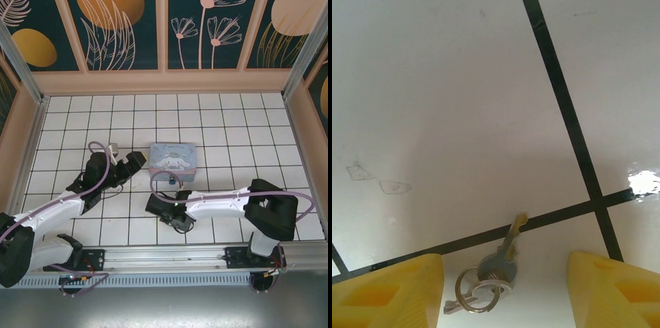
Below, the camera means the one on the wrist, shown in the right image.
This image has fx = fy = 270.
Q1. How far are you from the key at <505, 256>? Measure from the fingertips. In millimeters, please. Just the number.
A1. 3

